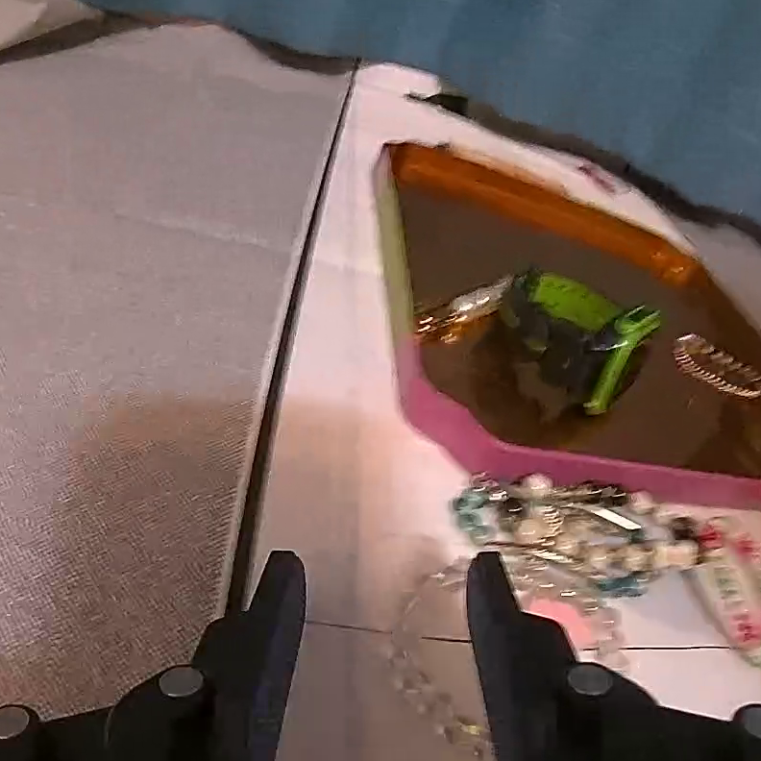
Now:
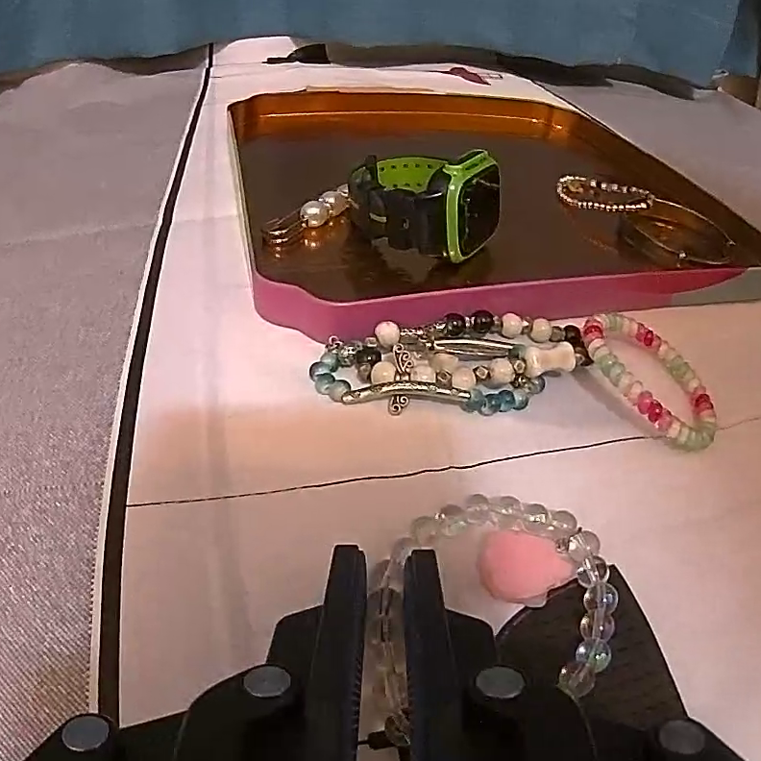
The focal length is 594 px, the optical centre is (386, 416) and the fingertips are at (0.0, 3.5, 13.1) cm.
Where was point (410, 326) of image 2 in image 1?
[558, 485]
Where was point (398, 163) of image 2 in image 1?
[559, 285]
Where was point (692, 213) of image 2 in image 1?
out of view
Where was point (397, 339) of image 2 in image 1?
[545, 497]
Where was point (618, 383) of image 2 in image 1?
[726, 597]
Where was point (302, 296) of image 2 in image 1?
[462, 416]
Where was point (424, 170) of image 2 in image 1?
[588, 305]
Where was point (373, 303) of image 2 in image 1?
[529, 452]
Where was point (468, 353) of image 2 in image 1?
[603, 528]
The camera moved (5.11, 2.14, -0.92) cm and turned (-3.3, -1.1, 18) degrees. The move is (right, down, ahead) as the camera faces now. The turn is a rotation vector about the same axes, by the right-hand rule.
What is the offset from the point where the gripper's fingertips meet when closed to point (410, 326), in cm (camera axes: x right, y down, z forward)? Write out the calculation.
Same point in image 1: (558, 485)
Lens distortion: small
Corrected for the turn = (558, 485) rotated by (3.3, 1.1, -18) degrees = (577, 393)
Disparity in x = 577 - 410 = 167 px
Pixels from centre = 577 - 386 = 191 px
Depth = (focal length * move right - pixels from centre * move ahead) / disparity = (594 * 5.11 - 191 * (-0.92)) / 167 = (3035.34 - (-175.72)) / 167 = 3211.06 / 167 = 19.2 cm
Right of the camera = (x - centre x) * depth / focal length = (410 - 386) * 19.2 / 594 = 0.8 cm
Down from the camera = (y - centre y) * depth / focal length = (326 - 416) * 19.2 / 594 = -2.9 cm
Offset = (right, down, depth) - fingertips = (0.8, -2.9, 19.2) - (0.0, 3.5, 13.1) = (0.8, -6.4, 6.1) cm
Would closing now pinch that exact spot? no
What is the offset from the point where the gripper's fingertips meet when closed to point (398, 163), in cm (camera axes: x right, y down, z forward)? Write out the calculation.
Same point in image 1: (559, 285)
Lens distortion: large, but it has little effect on this depth
Corrected for the turn = (559, 285) rotated by (3.3, 1.1, -18) degrees = (519, 198)
Disparity in x = 519 - 398 = 121 px
Pixels from centre = 519 - 386 = 133 px
Depth = (focal length * move right - pixels from centre * move ahead) / disparity = (594 * 5.11 - 133 * (-0.92)) / 121 = (3035.34 - (-122.36)) / 121 = 3157.7 / 121 = 26.1 cm
Right of the camera: about 0.6 cm
Down from the camera: about -11.9 cm
Offset = (right, down, depth) - fingertips = (0.6, -11.9, 26.1) - (0.0, 3.5, 13.1) = (0.6, -15.4, 13.0) cm
Would closing now pinch that exact spot? no
